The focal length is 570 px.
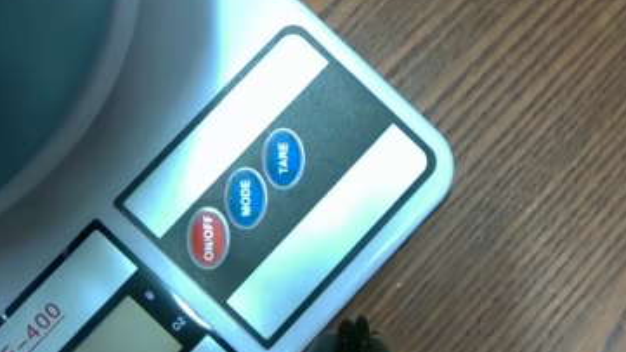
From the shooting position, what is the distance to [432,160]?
5.86 inches

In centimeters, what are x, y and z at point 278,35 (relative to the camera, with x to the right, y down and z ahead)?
(-0.9, -3.8, 15.2)

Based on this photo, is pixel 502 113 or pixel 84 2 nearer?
pixel 84 2

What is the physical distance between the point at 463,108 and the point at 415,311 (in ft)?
0.200

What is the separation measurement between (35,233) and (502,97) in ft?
0.439

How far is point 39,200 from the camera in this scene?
15.2cm

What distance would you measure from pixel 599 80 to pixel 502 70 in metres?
0.029

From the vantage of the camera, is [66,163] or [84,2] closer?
[84,2]

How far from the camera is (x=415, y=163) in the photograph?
149 millimetres

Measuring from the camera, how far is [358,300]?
160 mm

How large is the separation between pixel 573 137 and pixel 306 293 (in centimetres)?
8.9

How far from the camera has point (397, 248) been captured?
161 mm

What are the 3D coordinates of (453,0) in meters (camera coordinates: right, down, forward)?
(0.043, -0.054, 0.170)

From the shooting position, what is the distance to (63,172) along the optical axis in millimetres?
152

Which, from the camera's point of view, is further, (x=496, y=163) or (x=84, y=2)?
(x=496, y=163)

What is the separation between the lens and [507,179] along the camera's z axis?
0.526 feet

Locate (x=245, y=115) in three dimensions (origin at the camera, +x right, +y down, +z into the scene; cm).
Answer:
(-1.8, -1.6, 15.1)

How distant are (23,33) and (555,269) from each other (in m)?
0.140

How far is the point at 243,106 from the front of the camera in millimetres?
152

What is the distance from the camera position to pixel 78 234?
0.151 meters

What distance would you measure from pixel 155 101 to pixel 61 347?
0.221 feet
